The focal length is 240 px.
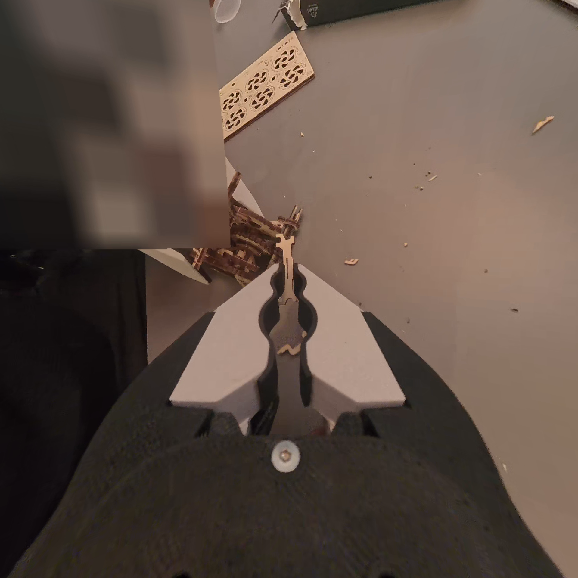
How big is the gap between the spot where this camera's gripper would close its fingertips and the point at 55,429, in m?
0.238

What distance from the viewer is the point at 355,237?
0.172 meters

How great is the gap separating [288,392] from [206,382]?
0.106 meters

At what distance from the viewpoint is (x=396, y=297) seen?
0.149 meters

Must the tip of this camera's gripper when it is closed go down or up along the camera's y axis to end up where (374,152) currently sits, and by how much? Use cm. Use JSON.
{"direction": "up", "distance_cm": 8.9}

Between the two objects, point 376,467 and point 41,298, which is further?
point 41,298

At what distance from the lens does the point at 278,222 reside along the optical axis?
185 millimetres

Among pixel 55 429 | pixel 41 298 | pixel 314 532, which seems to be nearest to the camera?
pixel 314 532

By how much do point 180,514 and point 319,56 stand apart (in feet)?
1.124

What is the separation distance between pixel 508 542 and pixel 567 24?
0.267 metres

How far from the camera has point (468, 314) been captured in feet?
0.427

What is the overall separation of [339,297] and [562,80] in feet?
0.624

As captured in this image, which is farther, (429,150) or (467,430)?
(429,150)

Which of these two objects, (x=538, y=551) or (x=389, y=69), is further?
(x=389, y=69)

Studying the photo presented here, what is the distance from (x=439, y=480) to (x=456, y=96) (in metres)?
0.226

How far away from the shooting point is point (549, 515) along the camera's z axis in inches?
3.90

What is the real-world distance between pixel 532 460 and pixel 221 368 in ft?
0.459

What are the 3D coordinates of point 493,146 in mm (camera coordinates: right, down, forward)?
(125, -87, 148)

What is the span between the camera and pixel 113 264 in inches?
12.17

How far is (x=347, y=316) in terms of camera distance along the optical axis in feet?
0.304

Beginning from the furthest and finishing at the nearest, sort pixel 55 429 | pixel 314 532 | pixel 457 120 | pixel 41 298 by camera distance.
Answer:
pixel 41 298 → pixel 55 429 → pixel 457 120 → pixel 314 532

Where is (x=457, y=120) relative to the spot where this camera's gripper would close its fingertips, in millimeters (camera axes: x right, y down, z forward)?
(112, -98, 10)

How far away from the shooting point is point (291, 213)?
20.1 cm

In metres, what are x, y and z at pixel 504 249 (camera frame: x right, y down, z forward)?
(0.117, -0.021, 0.131)

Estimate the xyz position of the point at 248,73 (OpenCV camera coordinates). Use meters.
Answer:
(-0.047, -0.254, 0.286)

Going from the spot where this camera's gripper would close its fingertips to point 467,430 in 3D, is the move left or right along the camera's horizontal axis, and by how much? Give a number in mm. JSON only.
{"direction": "right", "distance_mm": 42}

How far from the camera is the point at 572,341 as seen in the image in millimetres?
110
